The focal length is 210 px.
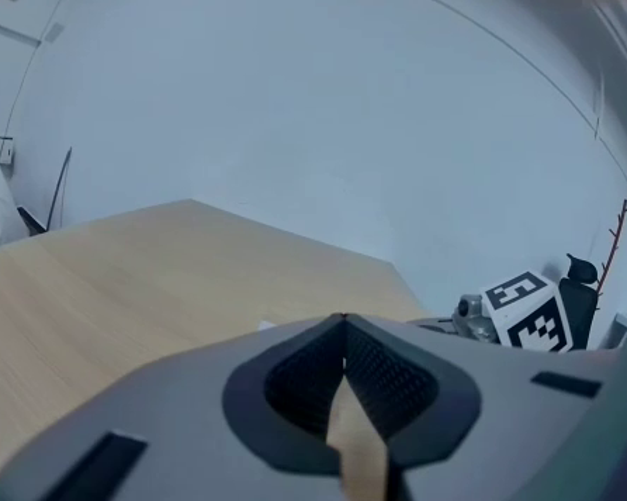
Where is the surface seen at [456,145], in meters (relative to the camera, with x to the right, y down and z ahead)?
(0.639, -0.452, 0.743)

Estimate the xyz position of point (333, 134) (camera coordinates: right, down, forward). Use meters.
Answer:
(0.076, -0.467, 0.770)

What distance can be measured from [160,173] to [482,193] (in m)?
1.56

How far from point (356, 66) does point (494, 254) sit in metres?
1.17

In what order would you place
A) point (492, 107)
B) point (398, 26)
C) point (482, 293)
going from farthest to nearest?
point (492, 107) > point (398, 26) > point (482, 293)

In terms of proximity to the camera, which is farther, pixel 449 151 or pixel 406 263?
pixel 406 263

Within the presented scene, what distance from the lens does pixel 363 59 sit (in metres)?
0.64

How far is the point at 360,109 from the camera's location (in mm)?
723

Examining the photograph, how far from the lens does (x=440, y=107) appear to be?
2.255 ft

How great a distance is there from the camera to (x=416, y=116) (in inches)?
28.08

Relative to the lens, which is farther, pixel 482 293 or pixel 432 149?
pixel 432 149

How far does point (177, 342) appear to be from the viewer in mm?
286

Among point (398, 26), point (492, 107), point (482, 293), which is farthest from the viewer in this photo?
point (492, 107)

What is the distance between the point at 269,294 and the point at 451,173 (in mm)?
897

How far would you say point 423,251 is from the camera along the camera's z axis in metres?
0.93

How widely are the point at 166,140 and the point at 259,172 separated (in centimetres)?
49.2

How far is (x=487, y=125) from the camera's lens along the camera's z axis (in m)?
0.69

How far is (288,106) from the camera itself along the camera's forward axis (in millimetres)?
739

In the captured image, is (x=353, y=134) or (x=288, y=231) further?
(x=288, y=231)

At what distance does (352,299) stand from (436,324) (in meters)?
0.35

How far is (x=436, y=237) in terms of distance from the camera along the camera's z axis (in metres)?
0.90

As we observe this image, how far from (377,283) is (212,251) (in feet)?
1.69

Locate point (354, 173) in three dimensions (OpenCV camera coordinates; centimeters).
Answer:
(16.9, -31.5, 82.3)
